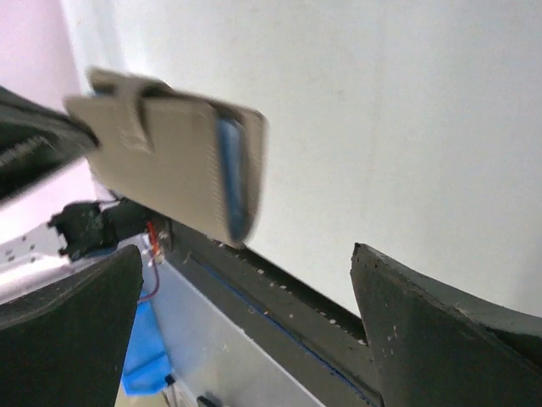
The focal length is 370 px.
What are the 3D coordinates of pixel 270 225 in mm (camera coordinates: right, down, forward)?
(-1, 22, 375)

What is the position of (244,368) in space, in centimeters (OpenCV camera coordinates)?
(-3.9, 24.0, 52.7)

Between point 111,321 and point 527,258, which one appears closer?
point 111,321

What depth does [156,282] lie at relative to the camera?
0.717m

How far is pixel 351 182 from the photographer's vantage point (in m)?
0.280

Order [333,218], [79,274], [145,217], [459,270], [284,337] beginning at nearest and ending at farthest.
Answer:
[79,274] < [459,270] < [333,218] < [284,337] < [145,217]

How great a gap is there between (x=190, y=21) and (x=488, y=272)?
0.342m

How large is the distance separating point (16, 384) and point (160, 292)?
0.690 metres

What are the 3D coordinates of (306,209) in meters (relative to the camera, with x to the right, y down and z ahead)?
(0.031, 0.006, 0.327)

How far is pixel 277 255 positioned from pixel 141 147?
22.8 centimetres

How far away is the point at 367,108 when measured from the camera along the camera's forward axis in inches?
9.86

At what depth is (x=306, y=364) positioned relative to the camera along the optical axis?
396mm

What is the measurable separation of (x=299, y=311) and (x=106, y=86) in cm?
28.7

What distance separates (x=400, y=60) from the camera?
0.731 feet

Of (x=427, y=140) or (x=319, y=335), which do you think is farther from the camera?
(x=319, y=335)

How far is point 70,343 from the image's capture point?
84 mm

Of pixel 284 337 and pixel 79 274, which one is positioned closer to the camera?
pixel 79 274

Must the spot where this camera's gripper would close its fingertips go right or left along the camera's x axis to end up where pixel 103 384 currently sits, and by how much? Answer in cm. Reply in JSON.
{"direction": "left", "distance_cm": 3.9}

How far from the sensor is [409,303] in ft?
0.319

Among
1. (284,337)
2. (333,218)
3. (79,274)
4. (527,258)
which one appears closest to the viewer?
(79,274)

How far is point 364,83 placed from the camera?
0.804 feet

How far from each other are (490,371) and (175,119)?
0.143m

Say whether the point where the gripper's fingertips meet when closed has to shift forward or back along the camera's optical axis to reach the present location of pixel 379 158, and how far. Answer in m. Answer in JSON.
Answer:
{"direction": "forward", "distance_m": 0.106}

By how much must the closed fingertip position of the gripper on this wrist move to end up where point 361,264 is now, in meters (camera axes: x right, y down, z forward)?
(0.043, 0.005, -0.013)

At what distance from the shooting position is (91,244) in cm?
53.4

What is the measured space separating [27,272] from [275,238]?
1.238 ft

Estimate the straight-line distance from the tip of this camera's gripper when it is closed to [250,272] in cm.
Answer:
28.8
